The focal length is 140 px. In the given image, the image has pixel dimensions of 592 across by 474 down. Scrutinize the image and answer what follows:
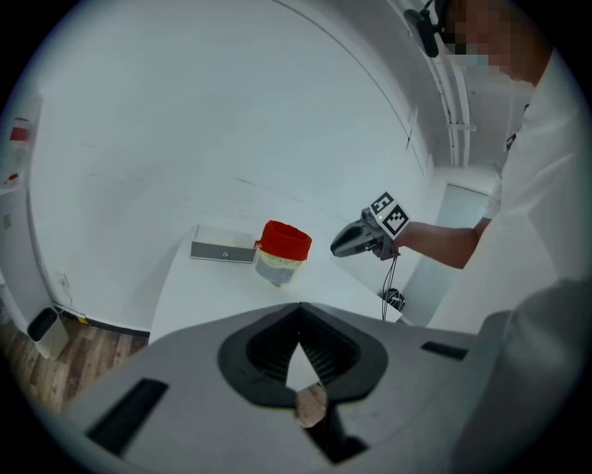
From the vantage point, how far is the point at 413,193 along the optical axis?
1.366m

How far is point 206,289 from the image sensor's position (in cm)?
32.1

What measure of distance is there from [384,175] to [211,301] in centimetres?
130.7

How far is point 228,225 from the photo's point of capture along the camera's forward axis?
0.572m

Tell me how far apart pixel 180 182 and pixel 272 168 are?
381 mm

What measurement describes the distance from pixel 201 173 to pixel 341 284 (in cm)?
78.8

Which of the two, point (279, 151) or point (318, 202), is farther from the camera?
point (318, 202)

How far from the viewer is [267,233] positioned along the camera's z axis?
444mm

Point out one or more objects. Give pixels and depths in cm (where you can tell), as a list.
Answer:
- tan block [311,405]
- flat grey box [222,251]: 46.0 cm

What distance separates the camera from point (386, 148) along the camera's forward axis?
883 mm

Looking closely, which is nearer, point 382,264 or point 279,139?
point 279,139

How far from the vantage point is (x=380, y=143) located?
0.838 meters

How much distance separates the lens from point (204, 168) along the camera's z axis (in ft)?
1.465

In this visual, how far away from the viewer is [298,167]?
629mm

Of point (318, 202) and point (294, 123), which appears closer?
point (294, 123)

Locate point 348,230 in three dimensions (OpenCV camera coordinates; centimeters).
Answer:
(13.2, -1.4, 35.9)

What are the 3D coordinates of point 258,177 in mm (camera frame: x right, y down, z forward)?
(-173, -255, 562)

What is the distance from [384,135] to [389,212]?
1.038m
